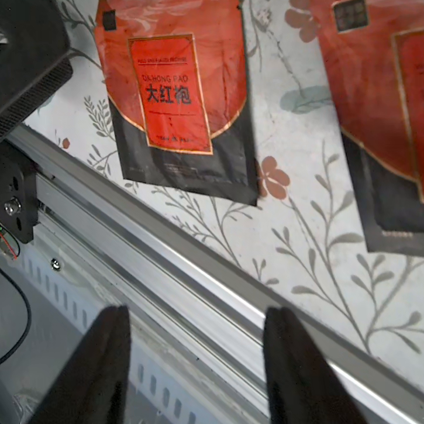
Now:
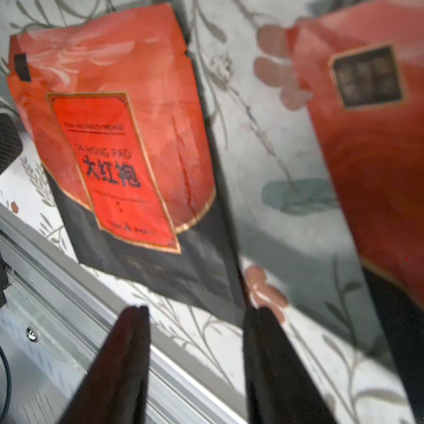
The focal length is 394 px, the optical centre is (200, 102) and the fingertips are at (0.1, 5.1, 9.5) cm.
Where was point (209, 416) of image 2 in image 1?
[216, 305]
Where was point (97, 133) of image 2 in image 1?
[164, 65]
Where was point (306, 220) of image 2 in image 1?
[308, 115]
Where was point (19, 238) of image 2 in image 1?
[61, 174]
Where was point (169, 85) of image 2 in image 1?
[223, 28]
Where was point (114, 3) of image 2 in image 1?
out of view
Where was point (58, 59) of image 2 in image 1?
[143, 13]
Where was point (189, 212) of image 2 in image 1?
[224, 120]
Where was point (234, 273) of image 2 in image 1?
[252, 164]
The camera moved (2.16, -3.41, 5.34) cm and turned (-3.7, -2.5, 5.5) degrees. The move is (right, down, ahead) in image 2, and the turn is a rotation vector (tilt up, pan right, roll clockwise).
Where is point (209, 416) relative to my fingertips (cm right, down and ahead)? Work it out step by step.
Same point in image 1: (216, 305)
Lens distortion: small
With the camera's turn undone = (216, 305) rotated by (3.7, 2.5, -5.5) degrees = (250, 271)
Shift in y = 271 − 416 = -145 px
Pixels from centre = 271 − 102 = 169 px
Depth = (focal length × move down − pixels from centre × move ahead) ÷ shift = (394 × (-3.41) − 169 × 5.34) ÷ (-145) = (-1343.54 − 902.46) ÷ (-145) = -2246 ÷ (-145) = 15.5 cm
Right of the camera ≈ 0.4 cm
Down from the camera ≈ 11.6 cm
From the fingertips = (right, down, depth) − fingertips = (0.4, 11.6, 15.5) − (0.1, 5.1, 9.5) = (0.3, 6.5, 6.0) cm
Between the fingers? no
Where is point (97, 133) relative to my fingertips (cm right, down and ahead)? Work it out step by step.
Same point in image 1: (164, 65)
Lens distortion: small
With the camera's turn undone = (164, 65) rotated by (3.7, 2.5, -5.5) degrees = (176, 42)
Shift in y = 42 − 133 = -91 px
Pixels from centre = 42 − 102 = -60 px
Depth = (focal length × move down − pixels from centre × move ahead) ÷ shift = (394 × (-3.41) − (-60) × 5.34) ÷ (-91) = (-1343.54 − (-320.4)) ÷ (-91) = -1023.14 ÷ (-91) = 11.2 cm
Right of the camera = (x − centre x) × depth ÷ focal length = (97 − 200) × 11.2 ÷ 394 = -2.9 cm
Down from the camera = (y − centre y) × depth ÷ focal length = (133 − 102) × 11.2 ÷ 394 = 0.9 cm
From the fingertips = (right, down, depth) − fingertips = (-2.9, 0.9, 11.2) − (0.1, 5.1, 9.5) = (-3.0, -4.2, 1.7) cm
Between the fingers? no
